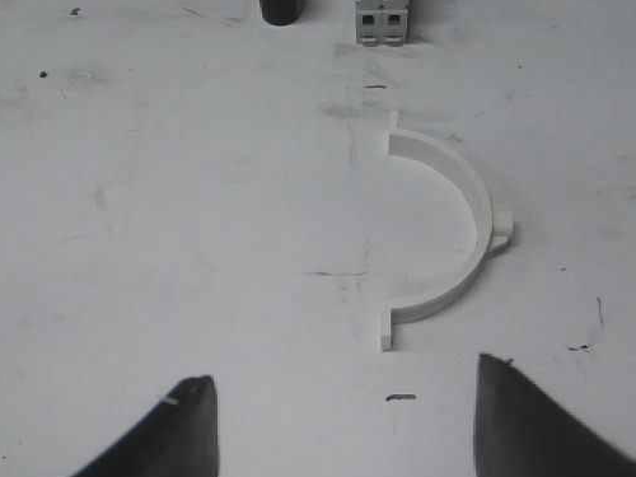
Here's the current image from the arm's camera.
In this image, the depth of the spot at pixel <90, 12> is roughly 19.1 in.
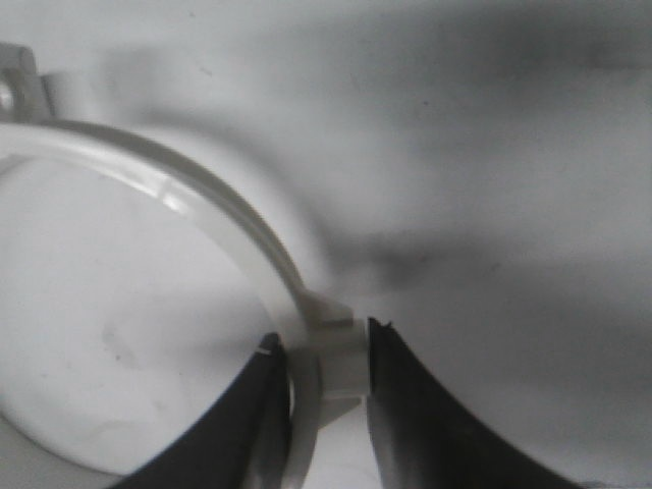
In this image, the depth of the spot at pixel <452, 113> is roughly 5.3 in.
